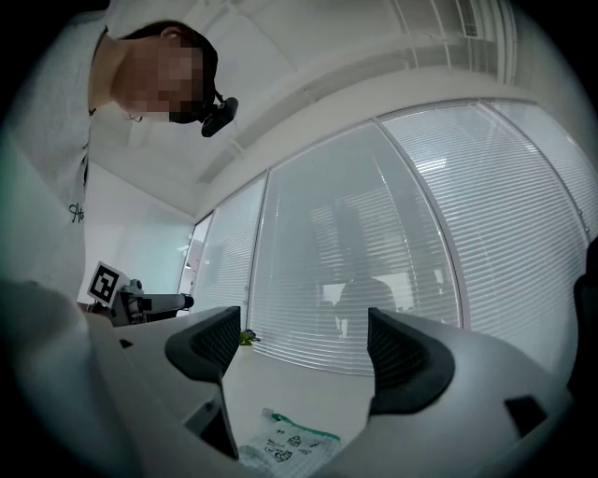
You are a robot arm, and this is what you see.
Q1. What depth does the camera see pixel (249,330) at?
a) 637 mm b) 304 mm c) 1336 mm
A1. a)

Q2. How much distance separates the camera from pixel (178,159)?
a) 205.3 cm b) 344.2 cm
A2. a)

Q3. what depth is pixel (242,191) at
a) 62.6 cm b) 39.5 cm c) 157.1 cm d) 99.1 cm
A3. c)

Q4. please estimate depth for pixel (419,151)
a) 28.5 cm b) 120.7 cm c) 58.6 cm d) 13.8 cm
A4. c)

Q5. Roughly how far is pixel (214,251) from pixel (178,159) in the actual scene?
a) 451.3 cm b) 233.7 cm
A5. b)

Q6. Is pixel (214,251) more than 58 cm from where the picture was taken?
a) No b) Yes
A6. b)

